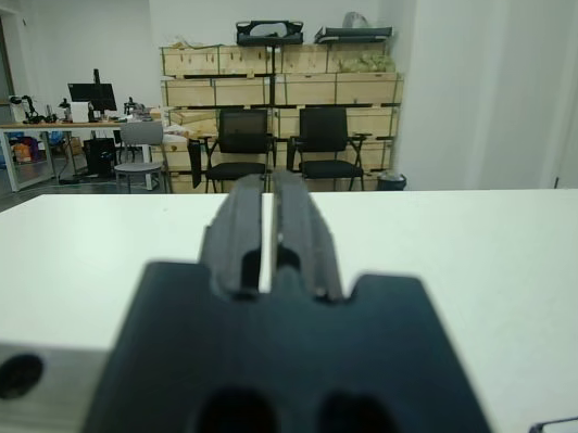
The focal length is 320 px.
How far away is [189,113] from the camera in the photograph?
9.843 ft

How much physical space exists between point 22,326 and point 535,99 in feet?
9.695

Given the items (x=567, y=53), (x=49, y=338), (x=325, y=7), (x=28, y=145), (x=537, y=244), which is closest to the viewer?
(x=49, y=338)

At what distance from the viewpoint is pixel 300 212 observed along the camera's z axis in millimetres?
92

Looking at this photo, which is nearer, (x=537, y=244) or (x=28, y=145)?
(x=537, y=244)

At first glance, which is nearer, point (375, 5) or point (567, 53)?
point (567, 53)

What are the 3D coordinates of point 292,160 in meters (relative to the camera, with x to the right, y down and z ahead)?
(0.031, -0.484, 2.739)

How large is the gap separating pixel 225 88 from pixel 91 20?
303.8 centimetres

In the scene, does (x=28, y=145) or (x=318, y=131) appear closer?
(x=318, y=131)

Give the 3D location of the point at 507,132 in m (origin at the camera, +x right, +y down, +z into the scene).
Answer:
(1.580, -0.608, 2.435)

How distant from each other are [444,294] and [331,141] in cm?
242.1

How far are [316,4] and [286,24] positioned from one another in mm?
446

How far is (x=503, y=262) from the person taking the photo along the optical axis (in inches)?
15.78

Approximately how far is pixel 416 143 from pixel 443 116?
0.880 ft

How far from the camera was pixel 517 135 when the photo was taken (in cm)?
241.9

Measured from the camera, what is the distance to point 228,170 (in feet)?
7.837

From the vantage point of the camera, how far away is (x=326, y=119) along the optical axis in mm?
2648

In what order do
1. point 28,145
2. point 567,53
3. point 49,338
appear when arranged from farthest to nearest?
point 28,145
point 567,53
point 49,338

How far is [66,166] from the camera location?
401.4 centimetres

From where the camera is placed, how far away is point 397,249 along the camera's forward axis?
1.423 ft

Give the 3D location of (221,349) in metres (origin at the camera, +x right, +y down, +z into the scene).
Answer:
(-0.011, 0.021, 0.051)

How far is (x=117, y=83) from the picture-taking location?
443.7 cm

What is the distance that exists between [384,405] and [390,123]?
295.8 cm
